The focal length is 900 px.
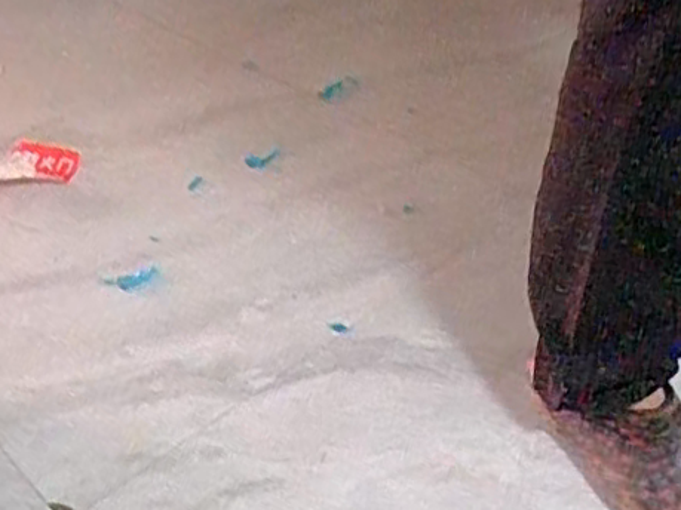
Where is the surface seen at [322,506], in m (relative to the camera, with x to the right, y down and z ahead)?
(-0.013, 0.188, 0.677)

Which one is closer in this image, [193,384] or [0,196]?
[193,384]

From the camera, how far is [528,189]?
0.954m

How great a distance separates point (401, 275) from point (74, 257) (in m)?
0.353

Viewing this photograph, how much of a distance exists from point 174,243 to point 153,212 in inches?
2.50

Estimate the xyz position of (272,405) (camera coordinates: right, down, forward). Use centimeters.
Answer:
(-5.8, 12.7, 76.3)

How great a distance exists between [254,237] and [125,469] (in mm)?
312

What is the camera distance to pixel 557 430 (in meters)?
0.698

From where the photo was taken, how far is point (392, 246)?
0.915 m

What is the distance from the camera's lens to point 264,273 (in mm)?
901

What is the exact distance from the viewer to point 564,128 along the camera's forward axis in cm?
54.7

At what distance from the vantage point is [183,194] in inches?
40.48

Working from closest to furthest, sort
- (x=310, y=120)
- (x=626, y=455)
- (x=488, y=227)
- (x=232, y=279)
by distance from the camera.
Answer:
(x=626, y=455), (x=232, y=279), (x=488, y=227), (x=310, y=120)

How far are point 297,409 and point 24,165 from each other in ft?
1.766

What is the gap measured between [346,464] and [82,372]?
0.891 feet

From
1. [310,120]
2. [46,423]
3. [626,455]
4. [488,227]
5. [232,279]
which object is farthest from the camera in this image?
[310,120]

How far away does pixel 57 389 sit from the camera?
31.74 inches

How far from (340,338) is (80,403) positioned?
0.235 meters

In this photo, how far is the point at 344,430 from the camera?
73.0 cm

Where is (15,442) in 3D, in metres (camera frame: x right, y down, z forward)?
(-0.273, 0.157, 0.756)

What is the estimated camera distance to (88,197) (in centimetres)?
105.1

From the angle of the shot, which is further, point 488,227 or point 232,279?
point 488,227

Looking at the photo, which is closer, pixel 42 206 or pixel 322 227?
pixel 322 227
